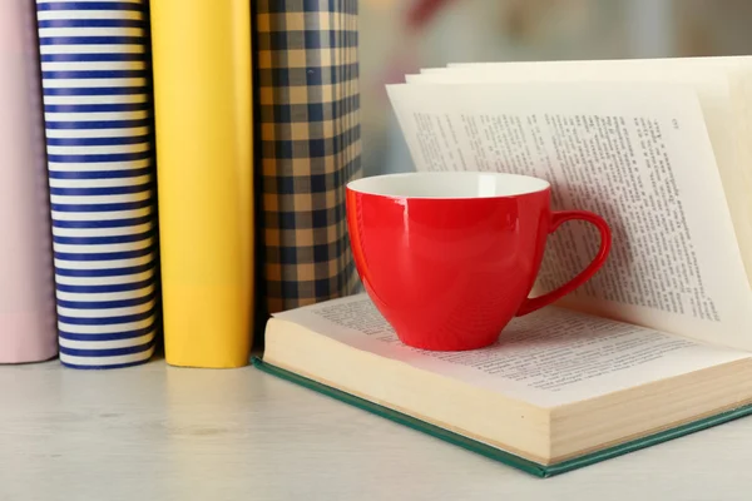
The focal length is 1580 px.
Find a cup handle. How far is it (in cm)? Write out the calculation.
Location: (585, 272)
Endpoints: (520, 316), (599, 216)
Span in the image = √((599 − 520)² + (316 − 216)²) = 127 px
Real span ≈ 5.8 cm
Depth = focal length × real span ÷ span in the image = 1580 × 5.8 ÷ 127 = 72.2 cm
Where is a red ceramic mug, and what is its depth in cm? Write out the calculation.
Location: (455, 252)
Endpoints: (352, 249), (608, 252)
Span in the image = √((608 − 352)² + (252 − 249)²) = 256 px
Real span ≈ 11.2 cm
Depth = focal length × real span ÷ span in the image = 1580 × 11.2 ÷ 256 = 69.1 cm
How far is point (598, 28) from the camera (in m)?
0.92
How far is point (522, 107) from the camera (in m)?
0.73
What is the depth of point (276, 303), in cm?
79.4
